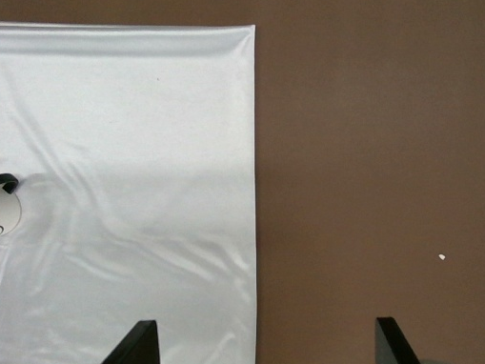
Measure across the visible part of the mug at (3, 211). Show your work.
Real size ~ 9.5 cm
Opposite edges: (3, 173), (3, 234)
Apparent size = 234 - 173 = 61 px
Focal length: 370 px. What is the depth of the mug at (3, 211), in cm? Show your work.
Depth = focal length * real size / apparent size = 370 * 9.5 / 61 = 57.6 cm
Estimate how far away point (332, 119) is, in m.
0.569
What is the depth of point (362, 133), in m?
0.572
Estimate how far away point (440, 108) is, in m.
0.564
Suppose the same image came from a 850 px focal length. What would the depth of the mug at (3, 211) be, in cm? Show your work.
Depth = focal length * real size / apparent size = 850 * 9.5 / 61 = 132.4 cm
